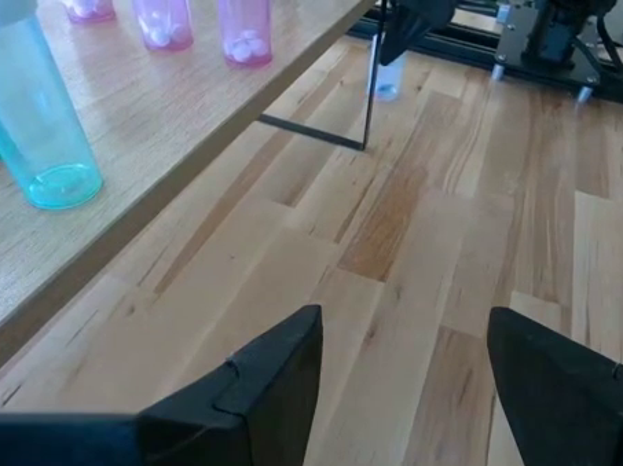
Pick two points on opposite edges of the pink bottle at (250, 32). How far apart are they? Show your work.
True size ~ 2.2 cm
Edge pixels: (222, 32), (270, 32)
Apparent size = 270 - 222 = 48 px
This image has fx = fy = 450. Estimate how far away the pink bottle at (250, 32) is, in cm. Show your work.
Distance = focal length * true size / apparent size = 450 * 2.2 / 48 = 20.6 cm
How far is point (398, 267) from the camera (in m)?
0.326
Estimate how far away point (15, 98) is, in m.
0.108
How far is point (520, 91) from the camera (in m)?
0.525
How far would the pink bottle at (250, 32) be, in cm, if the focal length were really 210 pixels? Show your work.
Distance = focal length * true size / apparent size = 210 * 2.2 / 48 = 9.6 cm
